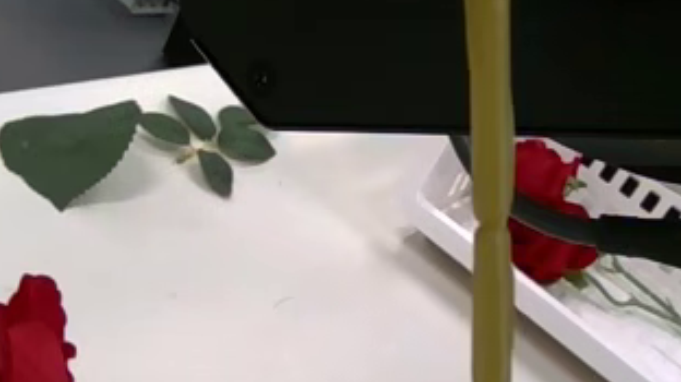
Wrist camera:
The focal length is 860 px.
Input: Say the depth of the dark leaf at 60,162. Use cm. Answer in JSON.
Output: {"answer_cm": 52.4}
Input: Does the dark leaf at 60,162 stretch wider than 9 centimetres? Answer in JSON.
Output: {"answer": false}
